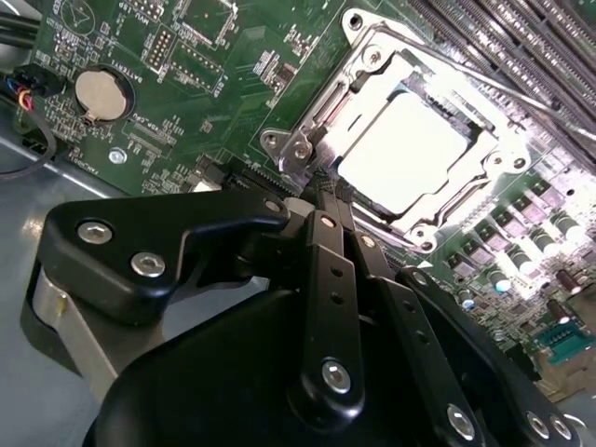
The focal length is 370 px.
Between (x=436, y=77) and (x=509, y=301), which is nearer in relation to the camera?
(x=436, y=77)

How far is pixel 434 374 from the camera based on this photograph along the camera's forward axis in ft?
0.239

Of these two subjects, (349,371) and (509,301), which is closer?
(349,371)

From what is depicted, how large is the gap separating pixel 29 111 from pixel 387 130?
0.444 ft

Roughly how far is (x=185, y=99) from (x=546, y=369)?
0.244 m

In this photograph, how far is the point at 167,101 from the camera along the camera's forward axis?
15.2 centimetres

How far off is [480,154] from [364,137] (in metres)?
0.049

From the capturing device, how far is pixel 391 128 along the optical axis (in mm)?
147

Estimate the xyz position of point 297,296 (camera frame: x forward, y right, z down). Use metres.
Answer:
(0.087, 0.000, 0.018)

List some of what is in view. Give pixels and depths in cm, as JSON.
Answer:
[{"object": "coin battery", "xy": [100, 94], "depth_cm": 14.5}, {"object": "cpu cover", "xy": [333, 111], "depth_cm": 14.6}]

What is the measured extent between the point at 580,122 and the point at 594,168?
2.2cm

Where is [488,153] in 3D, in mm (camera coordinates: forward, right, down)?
(154, 80, -29)

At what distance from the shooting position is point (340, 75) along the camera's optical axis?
0.140m

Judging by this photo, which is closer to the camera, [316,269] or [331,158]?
[316,269]

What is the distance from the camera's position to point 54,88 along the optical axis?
5.66 inches

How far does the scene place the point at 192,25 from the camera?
0.137 metres

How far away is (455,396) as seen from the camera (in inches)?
2.77

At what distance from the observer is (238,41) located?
13.9cm
